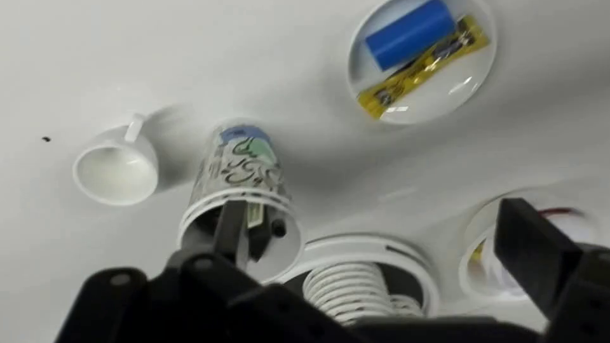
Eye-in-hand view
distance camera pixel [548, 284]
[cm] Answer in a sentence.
Measured from the camera, pixel [548, 284] is 12.7 centimeters away.
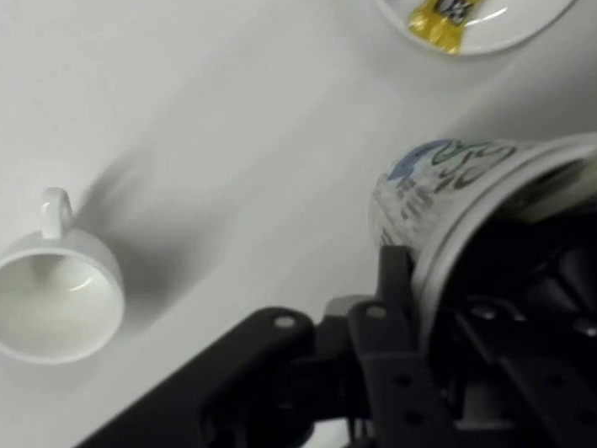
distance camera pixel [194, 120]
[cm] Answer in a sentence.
Measured from the camera, pixel [194, 120] is 29.9 centimeters away.
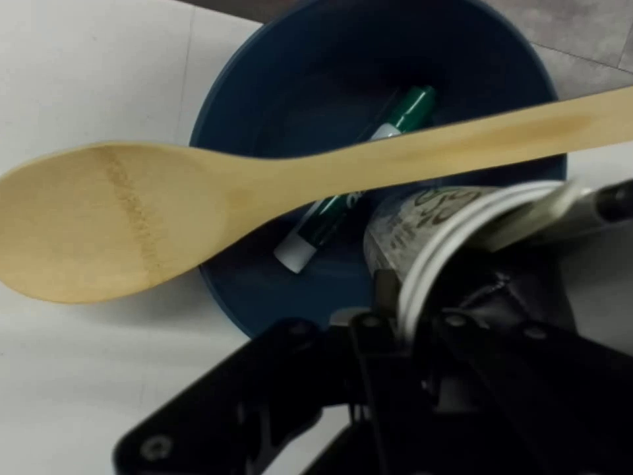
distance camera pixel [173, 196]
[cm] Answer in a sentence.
Measured from the camera, pixel [173, 196] is 18.7 centimeters away.
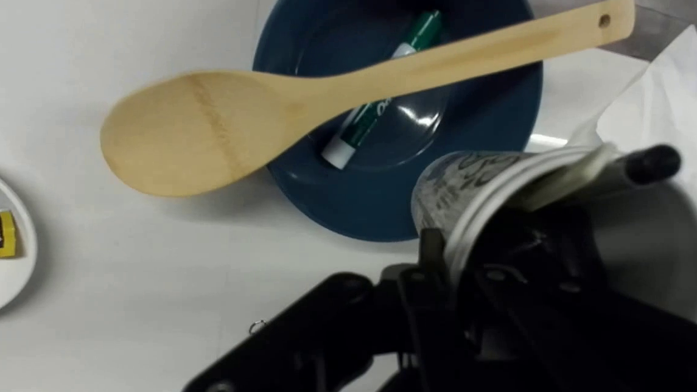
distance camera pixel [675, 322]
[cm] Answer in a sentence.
Measured from the camera, pixel [675, 322] is 9.9 centimeters away.
